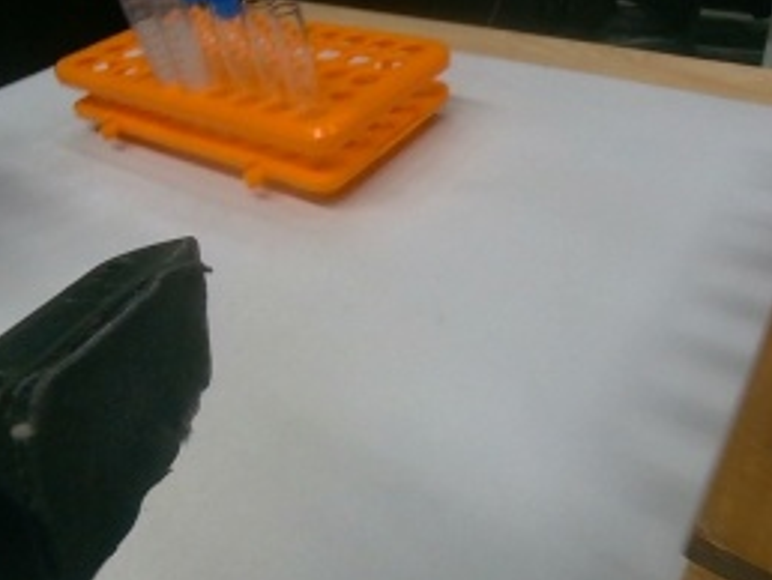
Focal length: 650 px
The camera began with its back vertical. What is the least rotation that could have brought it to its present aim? Around 41 deg.
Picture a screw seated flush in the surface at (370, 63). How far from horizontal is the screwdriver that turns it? Around 89 deg.
